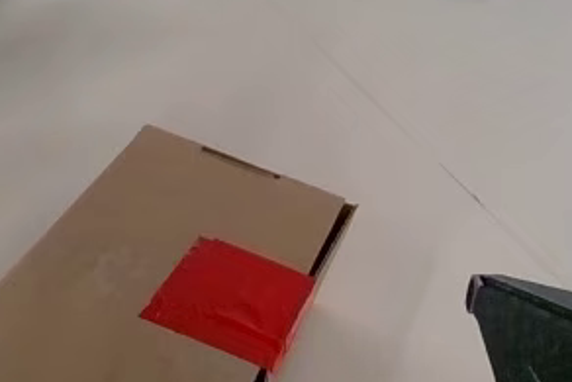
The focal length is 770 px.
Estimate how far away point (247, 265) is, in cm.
26.1
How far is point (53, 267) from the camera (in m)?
0.25
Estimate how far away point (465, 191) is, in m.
0.40
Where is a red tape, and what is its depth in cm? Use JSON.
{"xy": [228, 304], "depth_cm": 24.7}
